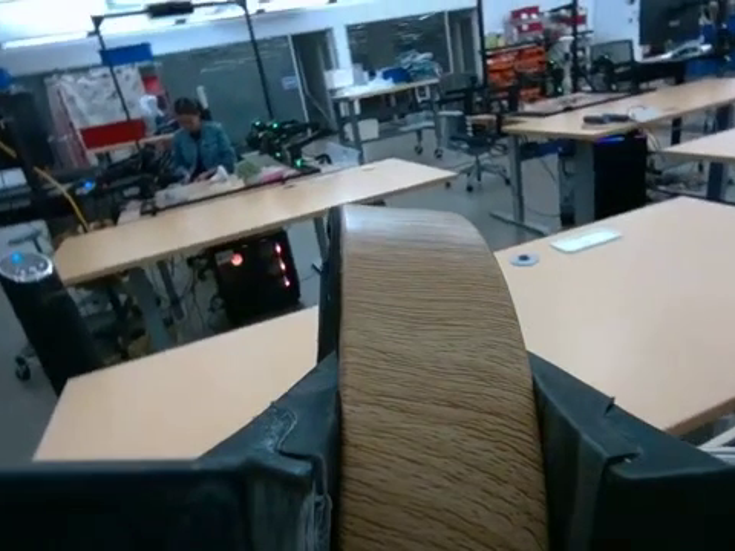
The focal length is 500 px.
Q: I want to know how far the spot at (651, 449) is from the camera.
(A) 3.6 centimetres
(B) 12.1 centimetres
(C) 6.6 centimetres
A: (C)
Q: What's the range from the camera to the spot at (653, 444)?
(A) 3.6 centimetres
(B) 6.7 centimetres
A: (B)
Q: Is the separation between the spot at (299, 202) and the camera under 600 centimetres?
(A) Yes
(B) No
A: (A)
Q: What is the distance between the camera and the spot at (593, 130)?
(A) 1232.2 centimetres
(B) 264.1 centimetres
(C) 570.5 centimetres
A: (B)
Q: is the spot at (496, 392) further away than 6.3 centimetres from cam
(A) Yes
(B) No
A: (A)
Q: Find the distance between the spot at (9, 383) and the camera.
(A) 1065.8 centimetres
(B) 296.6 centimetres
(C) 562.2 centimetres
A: (B)
